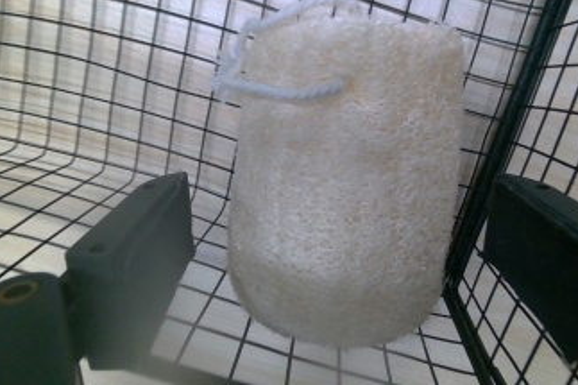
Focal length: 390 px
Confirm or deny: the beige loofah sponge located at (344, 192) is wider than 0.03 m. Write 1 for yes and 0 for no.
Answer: 1
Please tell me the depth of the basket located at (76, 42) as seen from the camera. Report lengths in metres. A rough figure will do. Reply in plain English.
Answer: I'd estimate 0.15 m.
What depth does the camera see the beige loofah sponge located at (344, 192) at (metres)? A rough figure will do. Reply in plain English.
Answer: 0.09 m or so.
